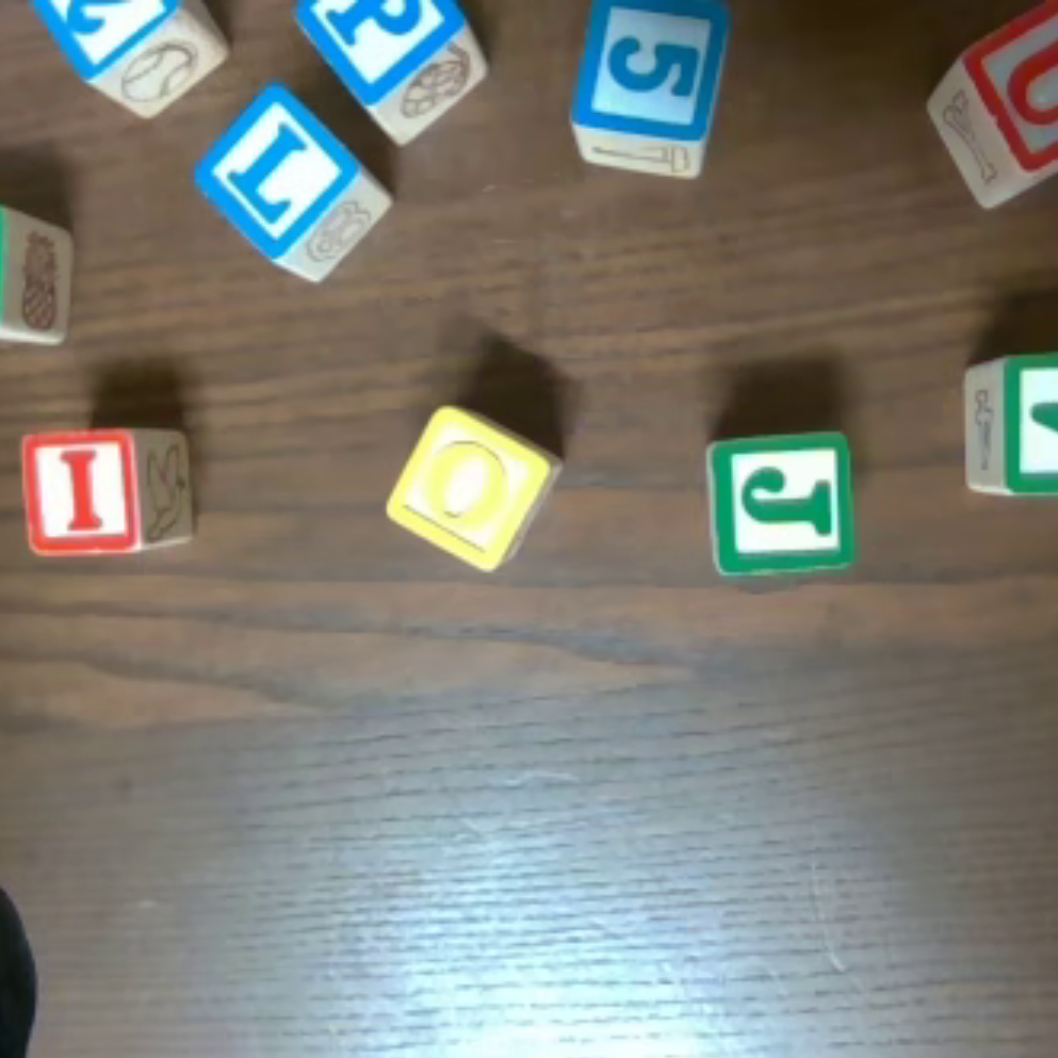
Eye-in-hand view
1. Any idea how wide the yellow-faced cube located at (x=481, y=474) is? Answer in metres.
0.030 metres
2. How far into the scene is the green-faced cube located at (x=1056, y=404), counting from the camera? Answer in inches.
8.7 inches
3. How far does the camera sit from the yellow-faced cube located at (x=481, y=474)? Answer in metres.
0.239 metres
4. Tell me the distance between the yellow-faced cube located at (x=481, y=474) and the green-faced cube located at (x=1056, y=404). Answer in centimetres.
12.6 centimetres
